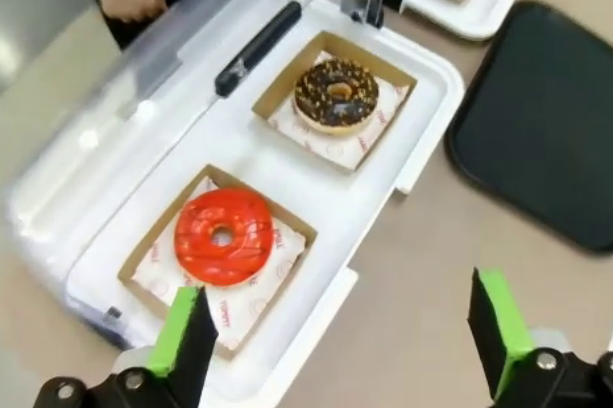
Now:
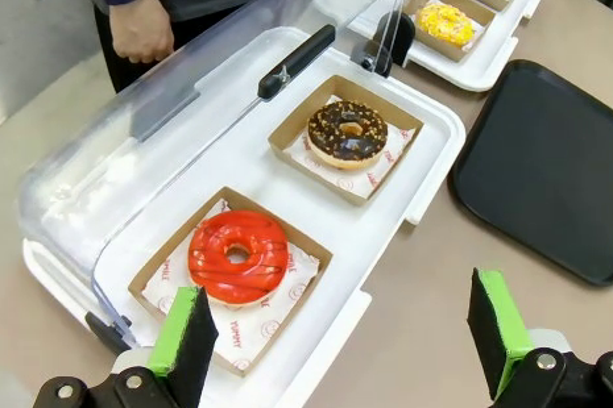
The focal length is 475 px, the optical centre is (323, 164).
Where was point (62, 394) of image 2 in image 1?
on the gripper
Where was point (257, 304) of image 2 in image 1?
[244, 283]
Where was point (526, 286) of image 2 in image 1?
[523, 254]
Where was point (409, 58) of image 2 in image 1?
[405, 4]
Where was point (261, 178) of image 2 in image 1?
[247, 149]
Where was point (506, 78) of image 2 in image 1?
[511, 23]
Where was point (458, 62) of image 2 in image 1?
[459, 5]
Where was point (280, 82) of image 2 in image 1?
[236, 77]
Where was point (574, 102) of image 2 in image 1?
[585, 46]
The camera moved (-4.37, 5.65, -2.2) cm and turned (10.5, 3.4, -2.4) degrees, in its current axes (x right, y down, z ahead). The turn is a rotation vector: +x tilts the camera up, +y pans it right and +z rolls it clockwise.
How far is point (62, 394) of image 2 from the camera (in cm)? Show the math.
Same point in image 1: it moves with the camera, so can't triangulate
Estimated depth ~ 8.6 cm
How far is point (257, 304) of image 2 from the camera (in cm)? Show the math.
Same point in image 1: (244, 283)
Lens distortion: small
Corrected for the turn = (244, 283) rotated by (-10.5, -3.4, 2.4) degrees = (201, 379)
Disparity in y = 379 - 304 = 75 px
Pixels from centre = 379 - 164 = 215 px
Depth = (focal length * move down - pixels from centre * move ahead) / disparity = (475 * 5.65 - 215 * (-2.2)) / 75 = (2683.75 - (-473)) / 75 = 3156.75 / 75 = 42.1 cm
